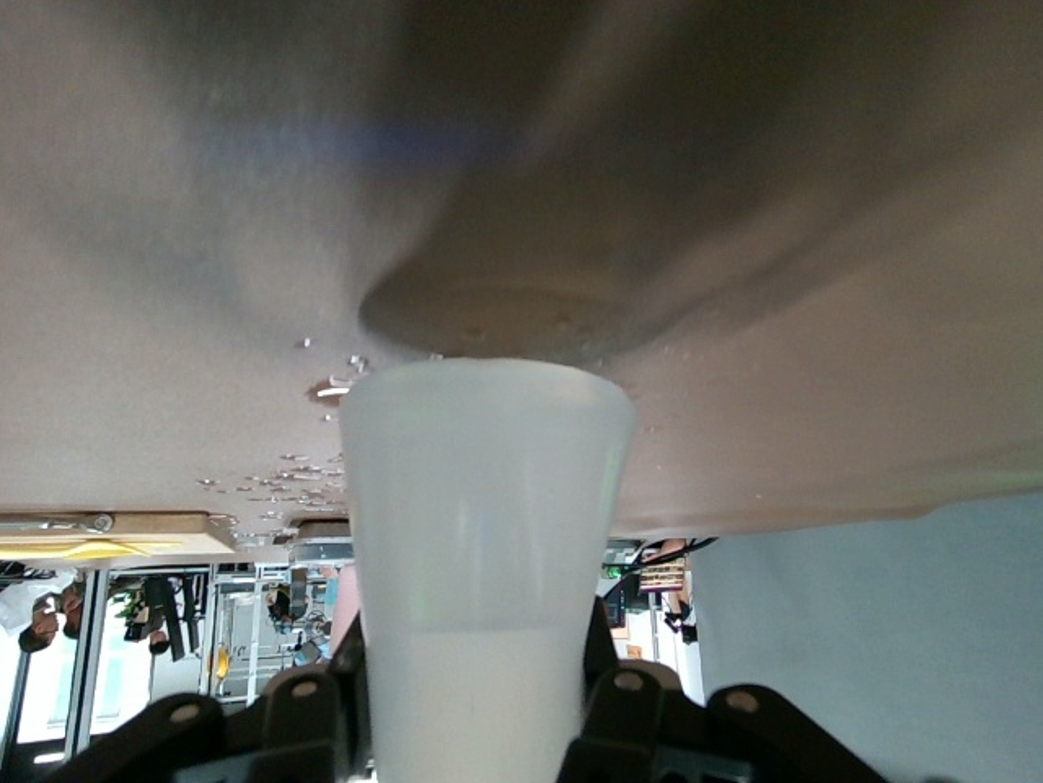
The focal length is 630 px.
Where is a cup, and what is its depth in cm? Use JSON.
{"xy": [483, 464], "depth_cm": 12.5}
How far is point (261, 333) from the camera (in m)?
0.143
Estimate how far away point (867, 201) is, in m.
0.100
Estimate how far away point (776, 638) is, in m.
1.848
